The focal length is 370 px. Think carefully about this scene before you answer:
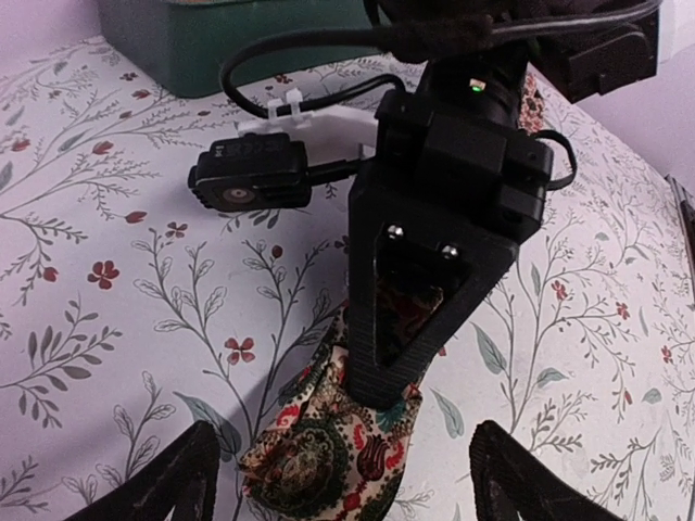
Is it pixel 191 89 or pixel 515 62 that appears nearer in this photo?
pixel 515 62

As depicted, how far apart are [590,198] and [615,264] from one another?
9.2 centimetres

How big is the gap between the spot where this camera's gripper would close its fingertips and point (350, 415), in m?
0.028

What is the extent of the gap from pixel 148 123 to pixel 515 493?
286mm

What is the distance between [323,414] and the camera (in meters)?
0.119

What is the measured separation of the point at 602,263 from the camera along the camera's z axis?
26.3 centimetres

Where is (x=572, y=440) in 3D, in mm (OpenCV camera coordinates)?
(125, 101, 159)

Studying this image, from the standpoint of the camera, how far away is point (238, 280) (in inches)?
6.86

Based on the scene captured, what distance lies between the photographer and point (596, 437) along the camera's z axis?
0.531ft

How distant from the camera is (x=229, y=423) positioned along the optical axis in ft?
0.435

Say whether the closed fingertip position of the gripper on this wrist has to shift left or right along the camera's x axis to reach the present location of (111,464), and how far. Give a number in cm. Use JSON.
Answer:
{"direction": "left", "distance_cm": 9.1}

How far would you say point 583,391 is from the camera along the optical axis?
180 millimetres

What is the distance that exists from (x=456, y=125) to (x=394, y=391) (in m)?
0.095

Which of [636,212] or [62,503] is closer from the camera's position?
[62,503]

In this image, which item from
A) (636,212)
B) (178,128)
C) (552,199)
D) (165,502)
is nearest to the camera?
(165,502)

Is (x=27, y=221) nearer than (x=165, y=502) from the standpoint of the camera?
No

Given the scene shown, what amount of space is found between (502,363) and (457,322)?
7.5cm

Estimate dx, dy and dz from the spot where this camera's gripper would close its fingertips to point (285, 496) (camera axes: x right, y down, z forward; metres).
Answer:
(-0.019, 0.026, 0.007)

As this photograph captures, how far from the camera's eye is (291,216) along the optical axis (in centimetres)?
20.8

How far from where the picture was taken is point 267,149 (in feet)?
0.494

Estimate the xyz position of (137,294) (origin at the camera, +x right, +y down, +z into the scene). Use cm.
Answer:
(-9.7, 1.9, 15.5)

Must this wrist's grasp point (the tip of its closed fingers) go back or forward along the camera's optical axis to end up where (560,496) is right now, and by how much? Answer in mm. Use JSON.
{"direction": "back", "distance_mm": 40}

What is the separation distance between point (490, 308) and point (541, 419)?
0.070 meters

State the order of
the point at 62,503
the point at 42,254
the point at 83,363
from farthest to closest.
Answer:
the point at 42,254 > the point at 83,363 > the point at 62,503

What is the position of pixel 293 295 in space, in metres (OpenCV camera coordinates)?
(-0.024, 0.020, 0.177)

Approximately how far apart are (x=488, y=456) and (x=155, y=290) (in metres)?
0.152

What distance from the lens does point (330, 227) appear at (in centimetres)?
21.0
